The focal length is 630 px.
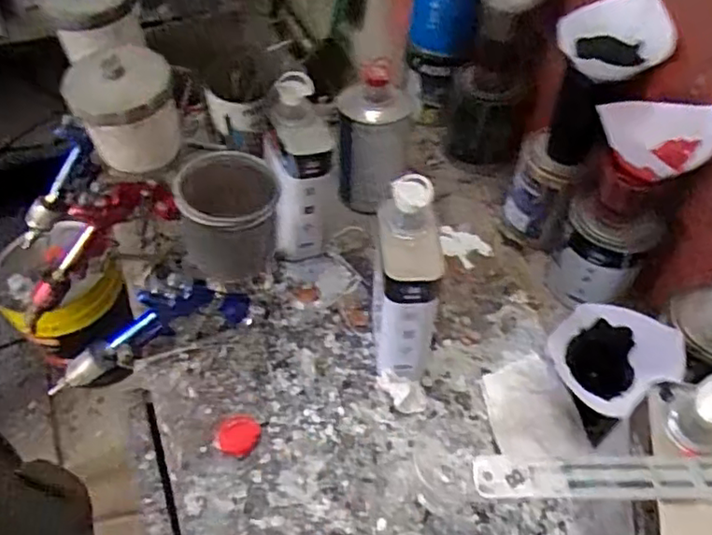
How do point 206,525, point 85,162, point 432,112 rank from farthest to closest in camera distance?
point 432,112 → point 85,162 → point 206,525

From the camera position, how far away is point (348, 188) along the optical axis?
2.933 ft

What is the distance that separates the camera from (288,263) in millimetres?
828

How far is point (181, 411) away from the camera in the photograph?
0.700m

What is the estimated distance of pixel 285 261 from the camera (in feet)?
2.701

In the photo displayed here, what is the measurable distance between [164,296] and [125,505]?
0.781 feet

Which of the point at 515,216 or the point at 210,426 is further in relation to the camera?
the point at 515,216

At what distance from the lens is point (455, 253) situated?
85.6 centimetres

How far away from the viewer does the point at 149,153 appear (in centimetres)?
63.2

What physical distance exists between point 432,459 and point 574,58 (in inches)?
17.54

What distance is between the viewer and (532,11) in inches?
30.06

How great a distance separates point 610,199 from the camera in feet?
2.298

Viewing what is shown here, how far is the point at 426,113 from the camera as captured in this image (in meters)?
0.974

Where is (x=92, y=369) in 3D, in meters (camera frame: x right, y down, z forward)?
(-0.309, 0.120, 0.744)

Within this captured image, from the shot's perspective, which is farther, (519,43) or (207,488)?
(519,43)

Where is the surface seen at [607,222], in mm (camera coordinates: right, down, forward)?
(287, -52, 722)

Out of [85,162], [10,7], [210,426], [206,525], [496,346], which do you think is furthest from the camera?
[10,7]

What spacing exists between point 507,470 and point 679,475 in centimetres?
13.0

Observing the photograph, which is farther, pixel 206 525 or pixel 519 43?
pixel 519 43

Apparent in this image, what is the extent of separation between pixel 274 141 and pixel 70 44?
244 millimetres

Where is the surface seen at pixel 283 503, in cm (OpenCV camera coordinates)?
(-7.3, 23.6, 63.4)

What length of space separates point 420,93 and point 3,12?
1007 millimetres

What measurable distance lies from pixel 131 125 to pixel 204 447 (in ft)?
1.106
